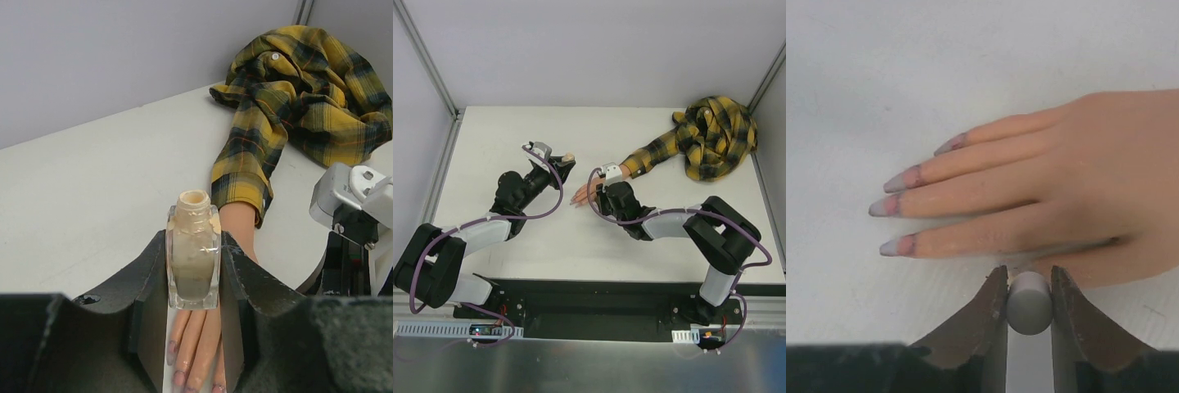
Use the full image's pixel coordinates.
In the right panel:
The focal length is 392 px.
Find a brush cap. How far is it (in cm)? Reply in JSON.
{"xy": [1030, 306], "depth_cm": 12.4}
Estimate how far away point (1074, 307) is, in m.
0.10
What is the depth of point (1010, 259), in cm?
18.2
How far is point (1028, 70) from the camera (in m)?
0.20
